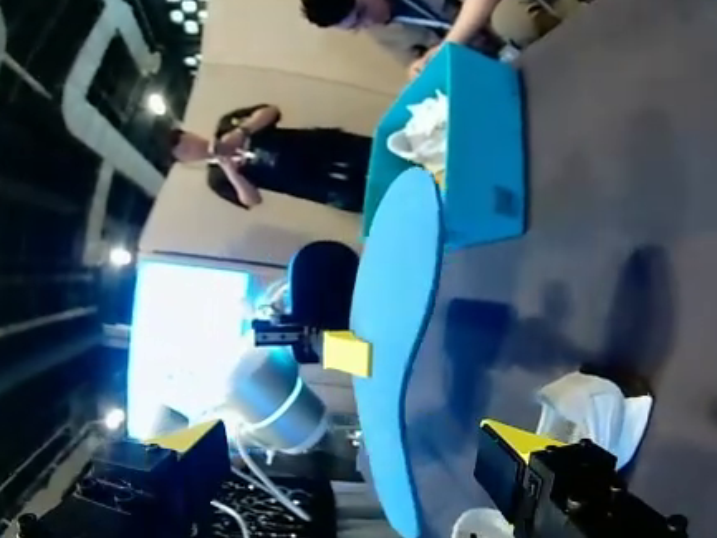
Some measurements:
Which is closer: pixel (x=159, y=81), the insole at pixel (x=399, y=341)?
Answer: The insole at pixel (x=399, y=341).
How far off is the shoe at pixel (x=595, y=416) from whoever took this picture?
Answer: 22.1 cm.
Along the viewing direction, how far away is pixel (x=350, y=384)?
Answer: 227.5 cm.
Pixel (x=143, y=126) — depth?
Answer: 417.5 cm.
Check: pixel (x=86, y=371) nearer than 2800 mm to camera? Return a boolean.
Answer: False
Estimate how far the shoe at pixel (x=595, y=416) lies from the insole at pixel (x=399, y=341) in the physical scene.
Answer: 19.3 cm.
